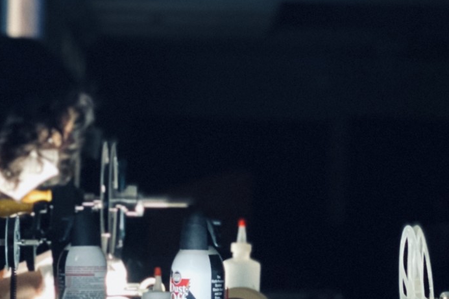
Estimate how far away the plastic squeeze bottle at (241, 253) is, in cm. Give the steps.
Edge pixels: (242, 218), (242, 287)
Physical size ≈ 15.4 cm
Size in the image = 287 − 218 = 69 px
Focal length ≈ 1190 px
Distance from the camera = focal length × physical size ÷ size in the image = 1190 × 15.4 ÷ 69 = 265.6 cm
